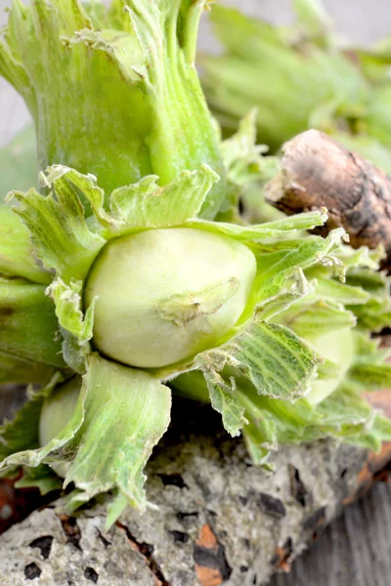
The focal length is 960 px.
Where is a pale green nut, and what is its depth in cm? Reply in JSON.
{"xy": [168, 294], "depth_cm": 9.3}
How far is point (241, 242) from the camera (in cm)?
9.9
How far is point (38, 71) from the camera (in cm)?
10.5
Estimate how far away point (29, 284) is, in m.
0.103
